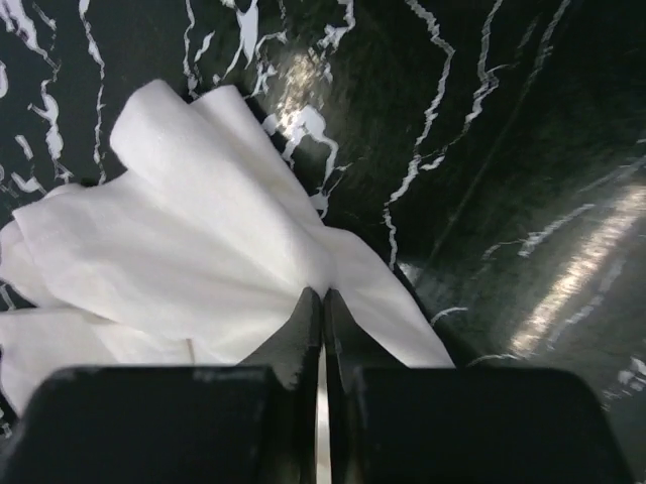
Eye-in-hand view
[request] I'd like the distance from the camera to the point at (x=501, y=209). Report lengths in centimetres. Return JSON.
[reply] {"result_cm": 13.6}
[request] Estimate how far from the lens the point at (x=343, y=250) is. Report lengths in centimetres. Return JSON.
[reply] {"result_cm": 15.3}
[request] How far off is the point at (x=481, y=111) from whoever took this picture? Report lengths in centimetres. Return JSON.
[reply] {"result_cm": 12.4}
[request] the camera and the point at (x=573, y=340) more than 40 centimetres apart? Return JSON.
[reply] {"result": false}
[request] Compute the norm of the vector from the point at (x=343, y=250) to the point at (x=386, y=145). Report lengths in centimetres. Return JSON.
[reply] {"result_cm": 4.2}
